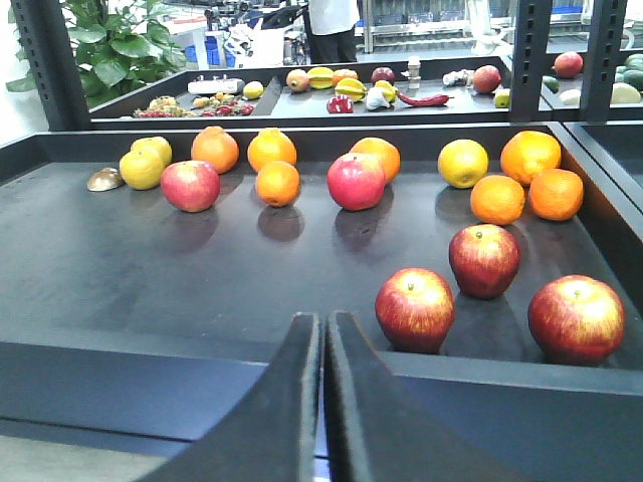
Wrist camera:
- depth of the surface at (96, 408)
Give it in mm. Just the number.
= 477
- Say the depth of the surface at (15, 366). Give it in mm. Just the number.
= 470
- Find the depth of the surface at (271, 431). Give it in mm. Just the number.
= 70
